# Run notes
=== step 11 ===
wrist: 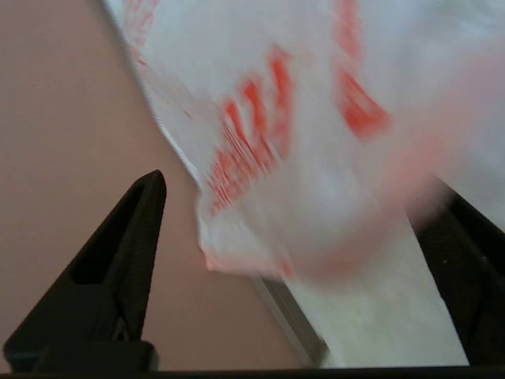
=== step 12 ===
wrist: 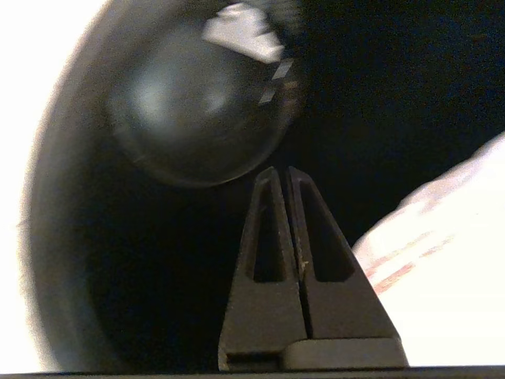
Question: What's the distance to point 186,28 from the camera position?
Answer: 0.343 m

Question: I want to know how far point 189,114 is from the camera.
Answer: 0.371 m

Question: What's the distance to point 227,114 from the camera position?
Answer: 0.380 m

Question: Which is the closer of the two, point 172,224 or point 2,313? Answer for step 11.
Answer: point 2,313

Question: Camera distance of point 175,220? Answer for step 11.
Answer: 0.339 m

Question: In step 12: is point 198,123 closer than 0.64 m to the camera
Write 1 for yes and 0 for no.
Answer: 1

